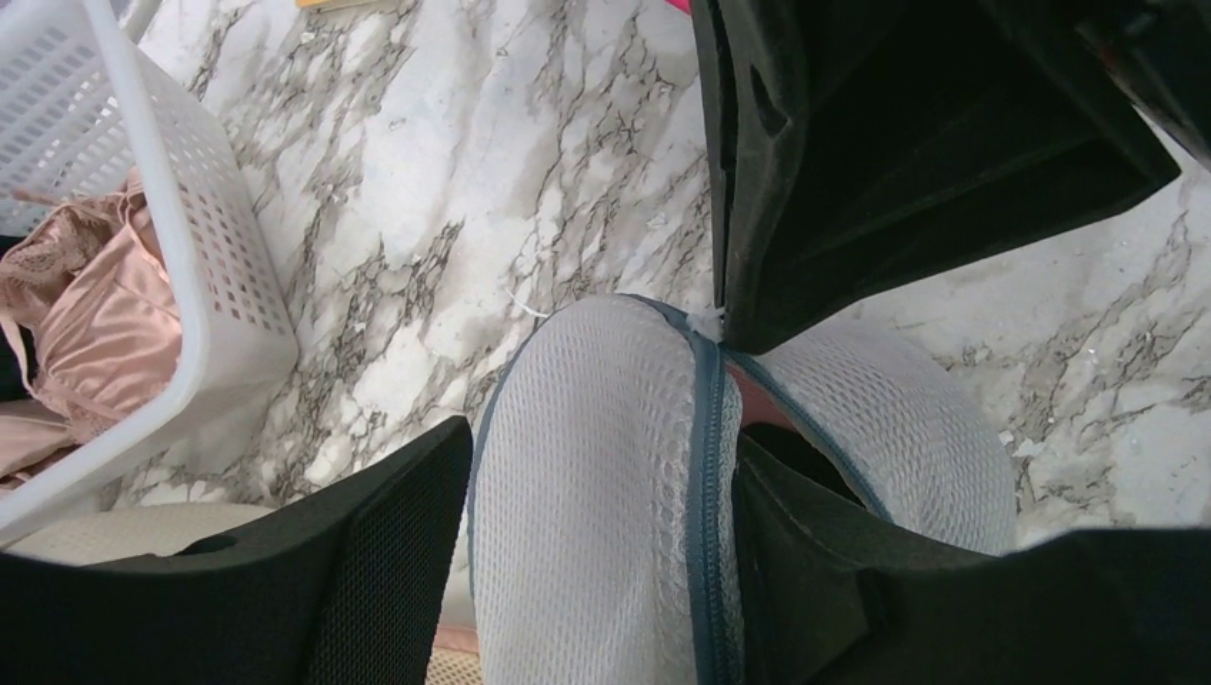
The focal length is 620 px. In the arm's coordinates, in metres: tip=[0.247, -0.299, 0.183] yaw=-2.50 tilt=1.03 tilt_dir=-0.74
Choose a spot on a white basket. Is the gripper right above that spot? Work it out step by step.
White basket: pixel (99, 117)
Where the gripper would land: (585, 427)
Gap right in the picture ≈ -0.375 m
Gap up in the picture ≈ 0.201 m
Picture right, in the arm's axes = (cos(yaw), sin(yaw)) = (cos(-2.50), sin(-2.50)) = (-0.801, -0.598)
Picture up, in the arm's axes = (-sin(yaw), cos(yaw)) = (0.598, -0.801)
Move = gap right * picture right + gap up * picture up = -0.375 * (-0.801, -0.598) + 0.201 * (0.598, -0.801) = (0.421, 0.063) m
Goal = tip + move = (0.247, -0.299) + (0.421, 0.063) = (0.668, -0.236) m
Length of the move = sqrt(0.421^2 + 0.063^2) = 0.426 m
Lined up (within 0.02 m)? 0.426 >= 0.02, so no
